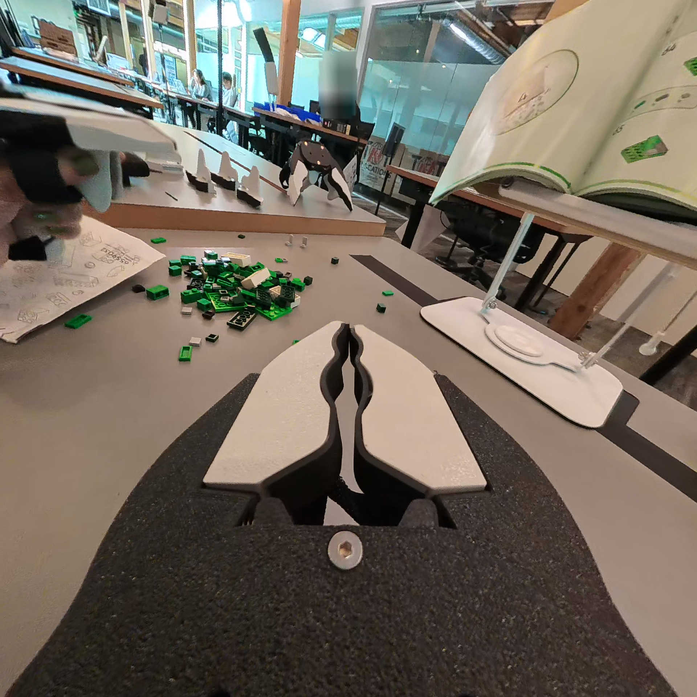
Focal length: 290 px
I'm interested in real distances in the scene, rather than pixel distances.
Operator: Measure how far the spot at (316,5) and the spot at (325,409) are from each other.
Robot: 764.4 centimetres
Operator: Measure how far the spot at (304,171) and the spot at (600,491) are from each other.
Robot: 65.8 centimetres
Operator: Measure how far the spot at (564,89) and the spot at (363,4) are from each other.
Robot: 633.4 centimetres
Operator: i need the depth for the spot at (564,89)
Robot: 26.2 centimetres
Operator: what is distance of the spot at (600,491) to the camera
Robot: 22.0 centimetres
Operator: The spot at (304,171) closer than 30 centimetres to the lens? (yes/no)
Robot: No
Operator: The spot at (347,510) or the spot at (325,409): which one is farther away from the camera?
Robot: The spot at (347,510)
Operator: Depth to the spot at (316,5), please.
Robot: 497.1 centimetres
